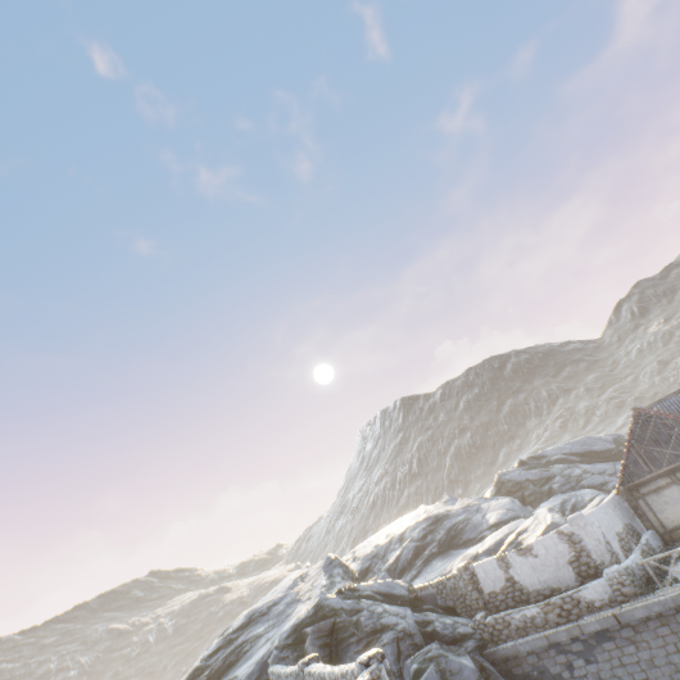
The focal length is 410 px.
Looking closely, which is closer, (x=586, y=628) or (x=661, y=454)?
(x=586, y=628)

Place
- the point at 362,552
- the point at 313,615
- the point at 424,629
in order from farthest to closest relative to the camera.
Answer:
the point at 362,552, the point at 313,615, the point at 424,629

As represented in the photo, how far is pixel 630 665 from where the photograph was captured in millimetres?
14163

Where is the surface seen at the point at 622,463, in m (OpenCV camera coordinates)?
(13.81, 6.07, 19.22)

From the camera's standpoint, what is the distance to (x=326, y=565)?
27.4 m

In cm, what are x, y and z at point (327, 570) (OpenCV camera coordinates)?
(-68, 1516, 2693)

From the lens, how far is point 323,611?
19858mm

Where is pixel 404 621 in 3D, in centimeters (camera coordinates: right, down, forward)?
(300, 1275, 1835)

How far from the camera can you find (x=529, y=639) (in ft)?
53.7

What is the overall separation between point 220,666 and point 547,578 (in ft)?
63.6

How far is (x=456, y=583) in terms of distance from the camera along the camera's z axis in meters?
20.2

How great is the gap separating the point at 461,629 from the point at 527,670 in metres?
2.96

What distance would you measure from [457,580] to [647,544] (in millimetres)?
8731

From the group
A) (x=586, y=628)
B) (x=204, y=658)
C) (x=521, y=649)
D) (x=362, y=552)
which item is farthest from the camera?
(x=362, y=552)

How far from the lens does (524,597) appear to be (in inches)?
703

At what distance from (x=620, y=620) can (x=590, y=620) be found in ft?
3.35

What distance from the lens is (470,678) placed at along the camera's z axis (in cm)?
1603

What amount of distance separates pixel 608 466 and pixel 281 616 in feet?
94.6

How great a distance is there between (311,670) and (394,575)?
15277 mm

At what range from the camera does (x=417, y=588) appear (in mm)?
22755

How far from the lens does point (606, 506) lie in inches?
735

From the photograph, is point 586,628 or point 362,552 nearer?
point 586,628
